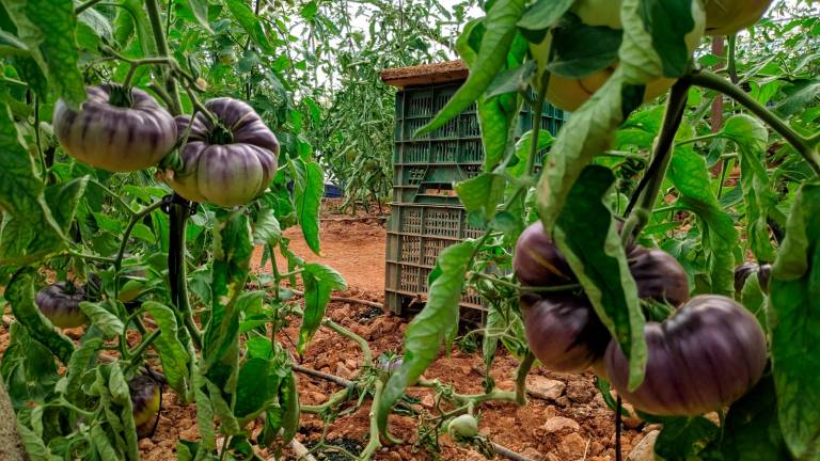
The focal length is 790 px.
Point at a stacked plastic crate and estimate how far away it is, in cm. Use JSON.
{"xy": [432, 178], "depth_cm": 227.3}
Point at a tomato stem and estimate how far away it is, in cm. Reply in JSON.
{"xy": [658, 164], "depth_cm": 50.4}
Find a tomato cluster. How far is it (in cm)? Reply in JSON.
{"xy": [674, 344], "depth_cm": 48.4}
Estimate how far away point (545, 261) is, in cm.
54.7
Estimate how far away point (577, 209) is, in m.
0.405
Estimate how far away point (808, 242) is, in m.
0.446
